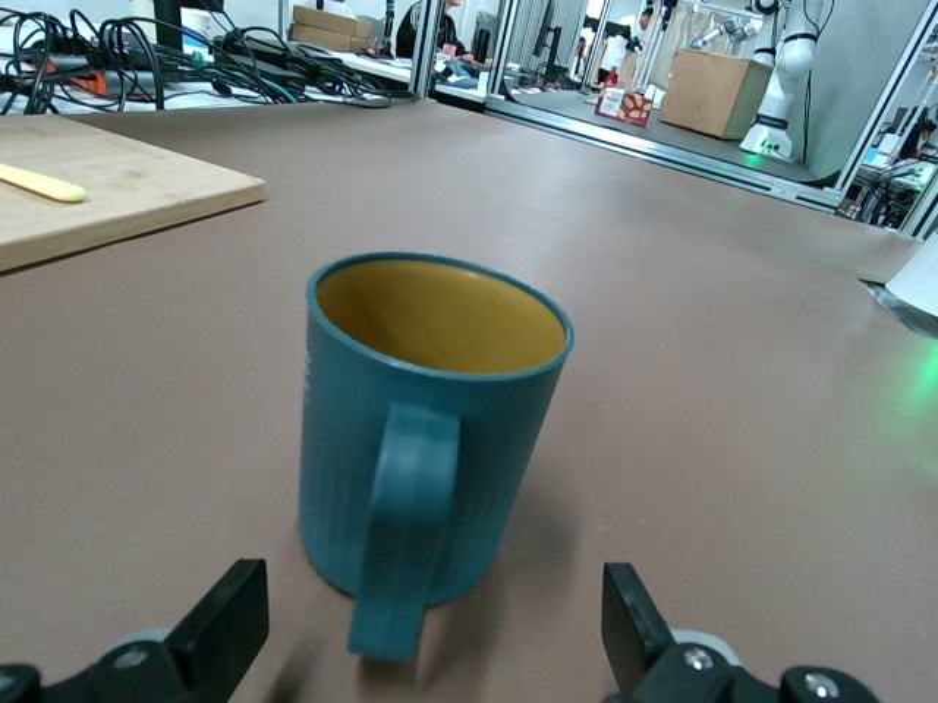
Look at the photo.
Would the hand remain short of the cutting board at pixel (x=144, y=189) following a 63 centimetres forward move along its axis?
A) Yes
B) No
B) No
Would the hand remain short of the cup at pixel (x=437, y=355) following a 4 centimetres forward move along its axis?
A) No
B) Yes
B) Yes
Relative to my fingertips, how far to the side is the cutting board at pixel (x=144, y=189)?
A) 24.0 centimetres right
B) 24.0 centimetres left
B) 24.0 centimetres left
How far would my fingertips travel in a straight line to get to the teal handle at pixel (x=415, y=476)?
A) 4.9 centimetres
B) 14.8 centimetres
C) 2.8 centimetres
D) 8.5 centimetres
A) 4.9 centimetres
